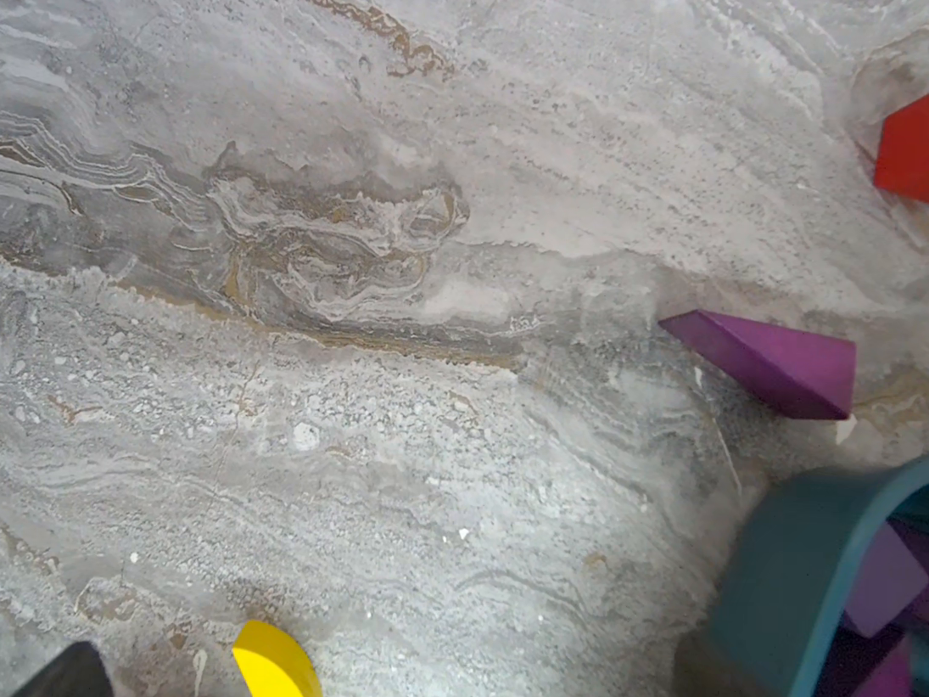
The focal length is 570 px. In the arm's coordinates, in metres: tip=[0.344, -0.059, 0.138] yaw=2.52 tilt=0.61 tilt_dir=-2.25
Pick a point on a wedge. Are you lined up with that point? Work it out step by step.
Wedge: pixel (771, 362)
Going straight down, the gripper lands at: (377, 529)
Gap right in the picture ~ 0.137 m
Gap up in the picture ~ 0.056 m
Picture right, in the arm's axes = (cos(yaw), sin(yaw)) = (cos(2.52), sin(2.52)) = (-0.813, 0.582)
Picture up, in the arm's axes = (-sin(yaw), cos(yaw)) = (-0.582, -0.813)
Move = gap right * picture right + gap up * picture up = 0.137 * (-0.813, 0.582) + 0.056 * (-0.582, -0.813) = (-0.144, 0.034) m
New position = tip + move = (0.344, -0.059) + (-0.144, 0.034) = (0.200, -0.025) m
Length of the move = sqrt((-0.144)**2 + 0.034**2) = 0.148 m
Lined up (within 0.02 m)? 0.148 >= 0.02, so no
